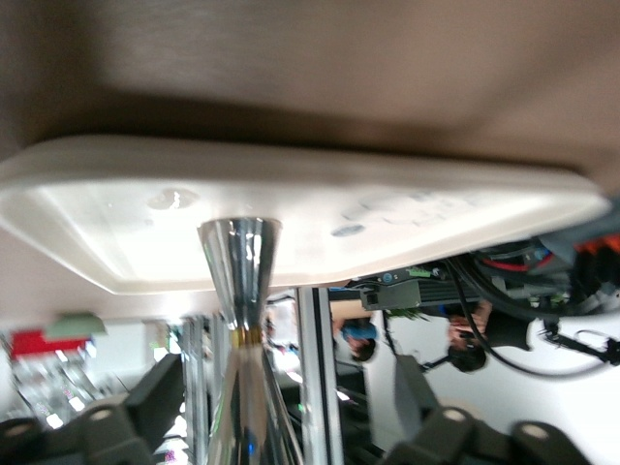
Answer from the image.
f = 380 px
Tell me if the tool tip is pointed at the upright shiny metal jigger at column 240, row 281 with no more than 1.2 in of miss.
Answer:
No.
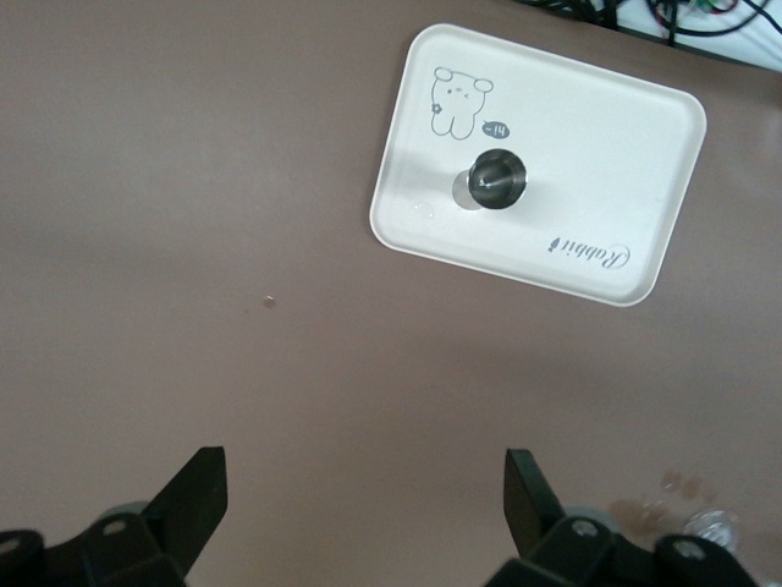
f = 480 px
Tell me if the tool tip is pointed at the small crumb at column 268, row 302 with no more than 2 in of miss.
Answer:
No.
